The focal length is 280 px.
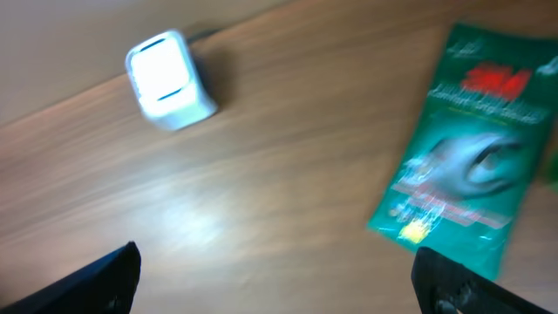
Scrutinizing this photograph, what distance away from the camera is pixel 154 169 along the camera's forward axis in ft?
1.60

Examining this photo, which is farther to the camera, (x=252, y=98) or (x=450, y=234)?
(x=252, y=98)

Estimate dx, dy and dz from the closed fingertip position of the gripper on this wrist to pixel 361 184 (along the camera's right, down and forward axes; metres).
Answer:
(0.113, 0.003, 0.281)

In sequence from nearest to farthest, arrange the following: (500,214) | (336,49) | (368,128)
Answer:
(500,214), (368,128), (336,49)

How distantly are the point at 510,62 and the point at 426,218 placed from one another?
21.1 centimetres

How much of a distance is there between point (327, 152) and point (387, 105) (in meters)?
0.10

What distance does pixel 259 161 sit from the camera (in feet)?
1.41

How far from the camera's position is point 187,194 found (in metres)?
0.46

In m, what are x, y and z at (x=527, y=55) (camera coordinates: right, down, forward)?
(0.296, -0.119, 0.331)

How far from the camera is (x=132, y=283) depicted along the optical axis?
92mm

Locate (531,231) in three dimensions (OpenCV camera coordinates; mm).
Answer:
(282, 83, 310)

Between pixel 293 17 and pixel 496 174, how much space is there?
36.2 centimetres

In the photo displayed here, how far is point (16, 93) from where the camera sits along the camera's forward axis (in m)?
0.56

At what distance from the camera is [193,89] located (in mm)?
420

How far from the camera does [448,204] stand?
322 mm

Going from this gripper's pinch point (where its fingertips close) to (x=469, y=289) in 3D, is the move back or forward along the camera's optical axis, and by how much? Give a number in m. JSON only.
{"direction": "back", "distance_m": 0.027}

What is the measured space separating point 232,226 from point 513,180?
35.5cm

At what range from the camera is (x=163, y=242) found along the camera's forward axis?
0.46m

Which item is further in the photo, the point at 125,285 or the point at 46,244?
the point at 46,244

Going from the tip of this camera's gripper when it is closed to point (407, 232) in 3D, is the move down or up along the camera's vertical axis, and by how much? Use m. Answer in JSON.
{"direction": "down", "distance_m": 0.055}

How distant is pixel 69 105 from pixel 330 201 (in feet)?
1.90

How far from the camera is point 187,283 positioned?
42.7 centimetres

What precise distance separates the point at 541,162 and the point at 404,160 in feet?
0.48

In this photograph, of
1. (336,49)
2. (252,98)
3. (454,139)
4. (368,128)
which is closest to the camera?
(454,139)

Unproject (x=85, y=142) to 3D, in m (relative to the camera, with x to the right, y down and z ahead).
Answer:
(-0.380, -0.027, 0.557)

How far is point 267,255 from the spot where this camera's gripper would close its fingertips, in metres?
0.32

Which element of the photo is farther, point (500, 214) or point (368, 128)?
point (368, 128)
